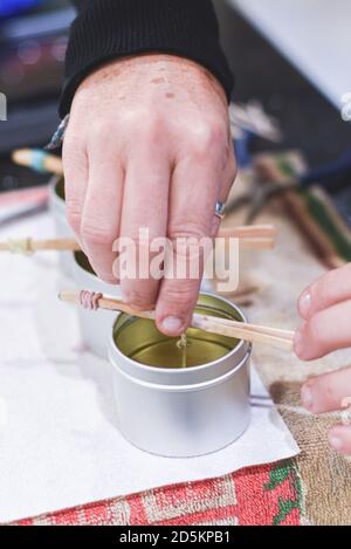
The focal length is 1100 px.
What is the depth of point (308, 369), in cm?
67.0
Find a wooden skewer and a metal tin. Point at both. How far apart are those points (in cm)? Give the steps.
Wooden skewer: pixel (201, 323), depth: about 60.4 cm
Metal tin: pixel (180, 391), depth: about 58.3 cm
Gap across the image: about 3.7 cm
Depth gap = 60.4 - 58.3 = 2.1 cm
Straight-line distance = sqrt(gap across the image^2 + depth gap^2) = sqrt(3.7^2 + 2.1^2) = 4.3 cm
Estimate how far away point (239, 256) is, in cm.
79.3
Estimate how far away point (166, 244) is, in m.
0.549
